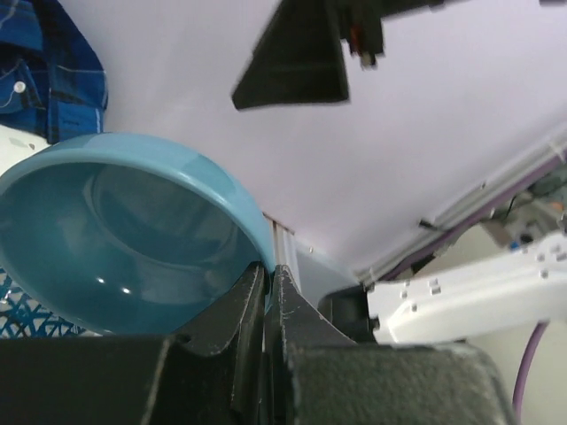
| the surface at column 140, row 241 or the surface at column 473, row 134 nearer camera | The surface at column 140, row 241 |
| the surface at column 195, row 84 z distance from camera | 47.4 centimeters |
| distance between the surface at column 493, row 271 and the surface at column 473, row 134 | 32.1 centimeters |
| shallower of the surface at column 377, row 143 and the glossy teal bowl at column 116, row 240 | The glossy teal bowl at column 116, row 240 |
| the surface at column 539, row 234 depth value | 69.3 centimeters |
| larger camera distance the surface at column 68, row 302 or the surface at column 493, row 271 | The surface at column 493, row 271 |
